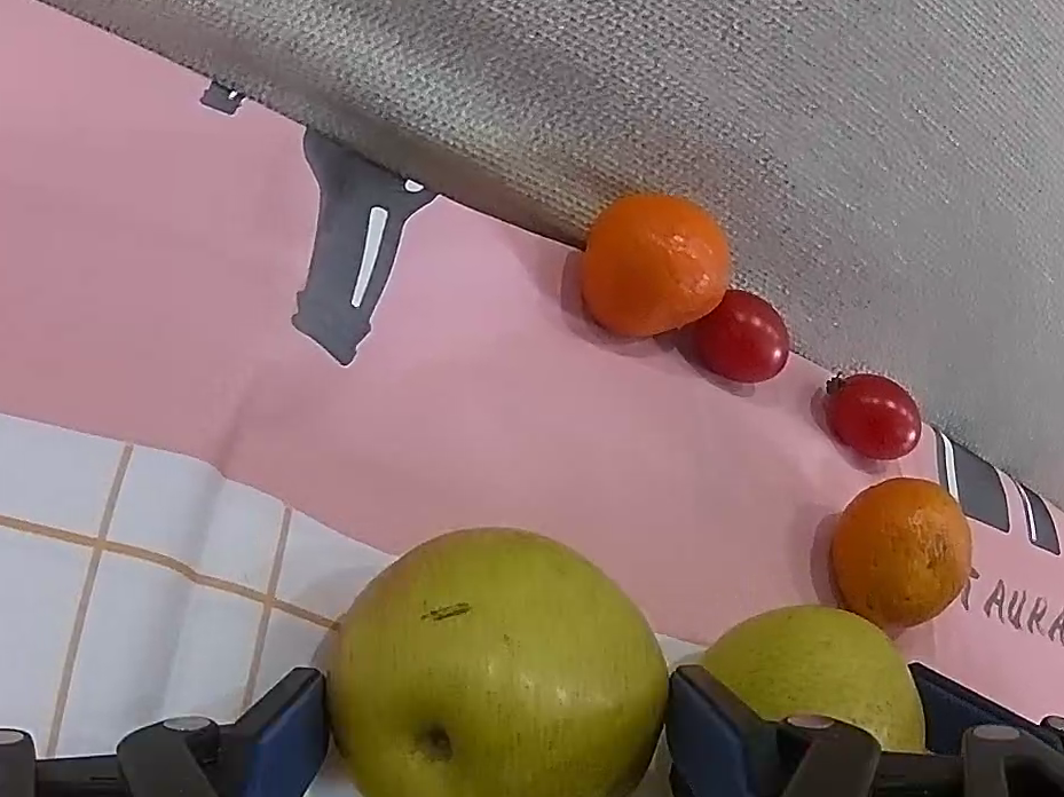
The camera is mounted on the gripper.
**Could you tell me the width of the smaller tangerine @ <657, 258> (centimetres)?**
Roughly 4.5 centimetres.

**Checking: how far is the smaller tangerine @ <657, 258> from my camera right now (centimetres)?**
Roughly 23.5 centimetres.

